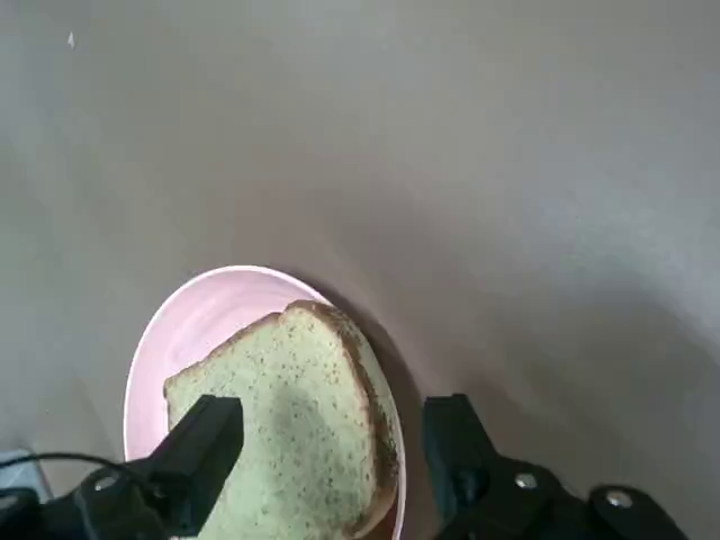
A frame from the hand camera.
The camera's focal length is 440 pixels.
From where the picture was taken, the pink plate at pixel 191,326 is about 27.3 centimetres away.
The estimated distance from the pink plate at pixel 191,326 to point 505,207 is 19.8 centimetres.
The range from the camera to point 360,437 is 18.1 centimetres.
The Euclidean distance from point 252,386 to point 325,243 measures 8.7 centimetres.
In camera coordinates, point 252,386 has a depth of 21.6 centimetres.
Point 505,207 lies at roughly 20.4 centimetres from the camera.
